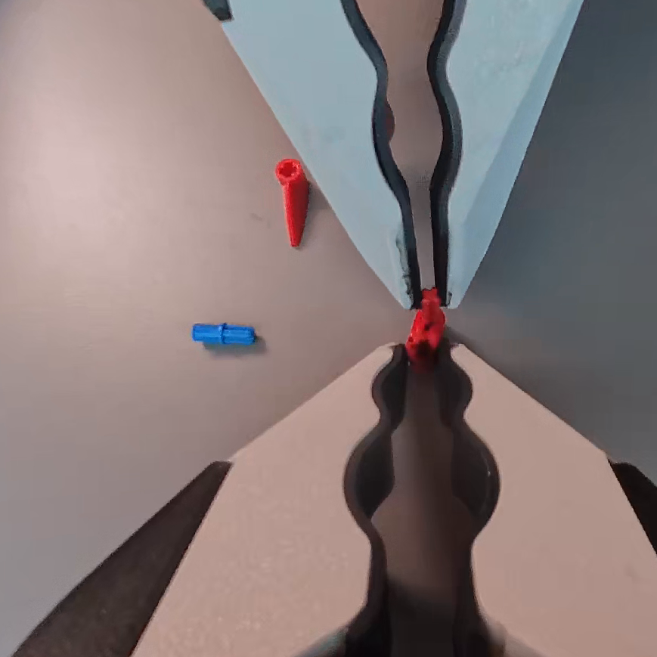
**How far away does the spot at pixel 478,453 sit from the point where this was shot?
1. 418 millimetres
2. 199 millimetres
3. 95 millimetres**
3

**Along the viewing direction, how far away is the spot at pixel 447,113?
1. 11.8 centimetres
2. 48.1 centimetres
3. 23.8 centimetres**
1

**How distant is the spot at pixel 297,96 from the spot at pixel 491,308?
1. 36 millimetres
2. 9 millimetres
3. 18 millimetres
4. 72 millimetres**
4

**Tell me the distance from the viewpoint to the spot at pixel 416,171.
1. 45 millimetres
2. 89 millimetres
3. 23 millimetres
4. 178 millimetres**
4

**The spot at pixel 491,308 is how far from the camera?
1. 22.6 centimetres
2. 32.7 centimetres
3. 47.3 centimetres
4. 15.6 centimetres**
4

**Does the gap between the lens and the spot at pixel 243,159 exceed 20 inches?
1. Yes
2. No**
2

